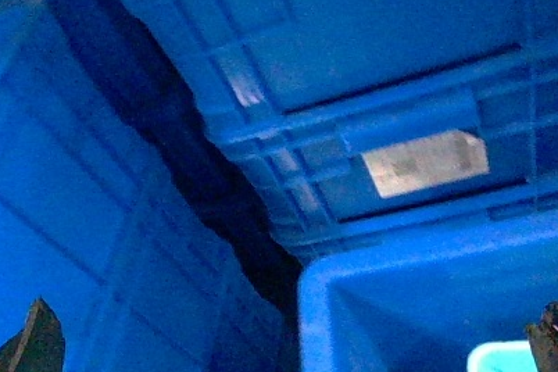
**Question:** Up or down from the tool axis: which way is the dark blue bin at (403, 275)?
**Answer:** Down.

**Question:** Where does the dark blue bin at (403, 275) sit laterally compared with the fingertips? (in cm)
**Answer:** Right 7.5 centimeters.

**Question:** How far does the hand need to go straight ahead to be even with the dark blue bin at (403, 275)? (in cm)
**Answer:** 16.8 centimeters.

